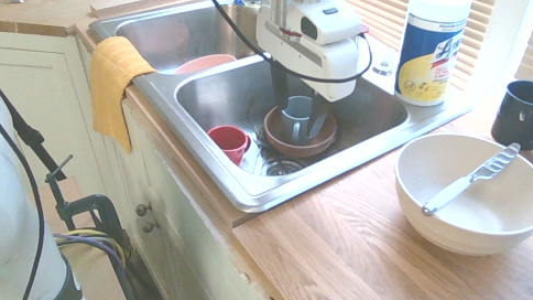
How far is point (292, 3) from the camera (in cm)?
53.2
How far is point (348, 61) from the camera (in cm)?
53.5
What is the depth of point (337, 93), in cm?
55.0
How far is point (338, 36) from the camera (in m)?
0.516
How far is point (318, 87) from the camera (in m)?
0.577
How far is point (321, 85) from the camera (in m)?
0.569
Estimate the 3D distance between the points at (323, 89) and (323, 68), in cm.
3.0
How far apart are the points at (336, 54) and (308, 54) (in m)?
0.059
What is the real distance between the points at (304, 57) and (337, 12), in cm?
7.9
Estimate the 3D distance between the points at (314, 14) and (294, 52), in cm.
8.7
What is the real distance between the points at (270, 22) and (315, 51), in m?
0.112
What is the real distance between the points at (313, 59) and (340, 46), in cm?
4.9
